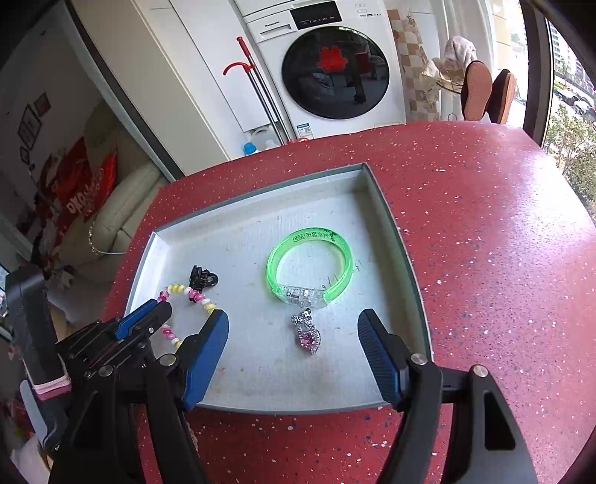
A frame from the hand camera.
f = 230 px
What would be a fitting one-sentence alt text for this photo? A two-fingered gripper reaches towards a shallow tray of small accessories on a speckled counter, with a washing machine behind.
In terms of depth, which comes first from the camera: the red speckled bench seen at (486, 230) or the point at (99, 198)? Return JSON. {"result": "red speckled bench seen at (486, 230)"}
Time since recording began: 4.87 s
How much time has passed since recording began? 4.87 s
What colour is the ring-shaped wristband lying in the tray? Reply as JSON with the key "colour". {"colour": "green"}
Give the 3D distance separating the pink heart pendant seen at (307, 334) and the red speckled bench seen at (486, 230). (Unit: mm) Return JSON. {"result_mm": 196}
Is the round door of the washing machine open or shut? The washing machine's round door is shut.
